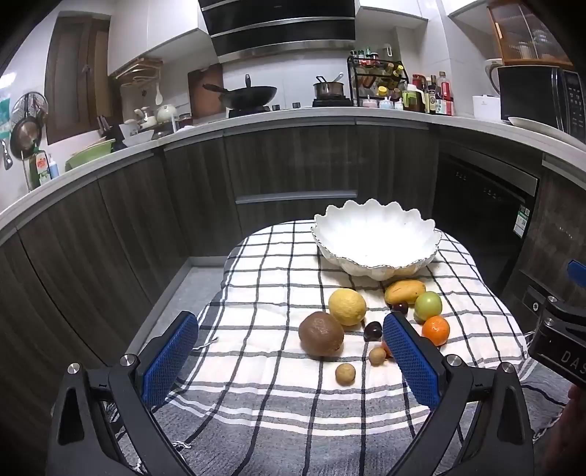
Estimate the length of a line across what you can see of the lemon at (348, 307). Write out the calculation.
Real size ≈ 6.3 cm
Endpoints: (333, 291), (362, 321)
Apparent size = √((362 − 333)² + (321 − 291)²) = 42 px
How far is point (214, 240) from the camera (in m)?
1.222
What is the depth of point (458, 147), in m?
0.631
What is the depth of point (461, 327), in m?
0.276
